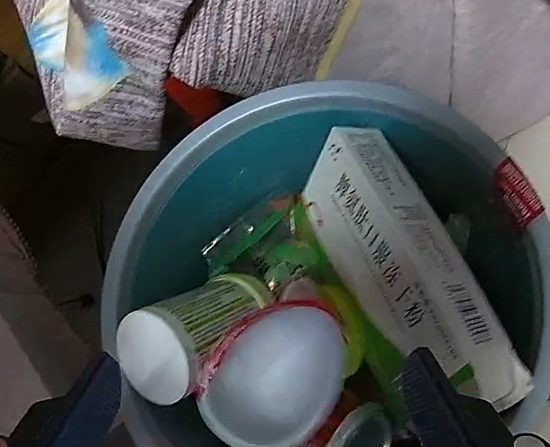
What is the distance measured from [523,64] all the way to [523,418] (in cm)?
36.2

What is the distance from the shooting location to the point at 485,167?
0.202m

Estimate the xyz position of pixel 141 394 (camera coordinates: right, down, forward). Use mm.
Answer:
(-71, 91, 223)

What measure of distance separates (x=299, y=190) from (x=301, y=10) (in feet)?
0.386

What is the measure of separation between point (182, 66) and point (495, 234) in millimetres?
196

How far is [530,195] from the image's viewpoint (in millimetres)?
184

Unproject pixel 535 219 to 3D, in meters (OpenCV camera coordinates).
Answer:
(0.118, -0.003, 0.181)

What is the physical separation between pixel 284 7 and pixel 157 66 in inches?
3.22

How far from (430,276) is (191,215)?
0.152 m

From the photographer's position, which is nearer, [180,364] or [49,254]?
[180,364]

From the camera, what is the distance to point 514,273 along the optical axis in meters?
0.199

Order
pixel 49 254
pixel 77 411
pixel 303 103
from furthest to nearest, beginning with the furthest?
pixel 49 254 > pixel 303 103 > pixel 77 411

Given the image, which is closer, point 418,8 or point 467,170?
point 467,170

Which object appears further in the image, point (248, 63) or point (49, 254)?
point (49, 254)

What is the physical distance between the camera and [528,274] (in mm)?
185

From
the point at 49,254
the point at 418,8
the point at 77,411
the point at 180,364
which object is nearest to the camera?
the point at 77,411

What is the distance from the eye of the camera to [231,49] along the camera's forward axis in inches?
9.83

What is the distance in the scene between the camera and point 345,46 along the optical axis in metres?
0.287

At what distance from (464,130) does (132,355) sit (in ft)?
0.654

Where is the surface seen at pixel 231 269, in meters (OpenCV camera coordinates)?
(-0.029, 0.030, 0.294)

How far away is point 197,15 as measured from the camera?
9.64 inches

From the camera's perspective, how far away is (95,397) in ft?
0.295

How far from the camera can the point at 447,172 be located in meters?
0.231
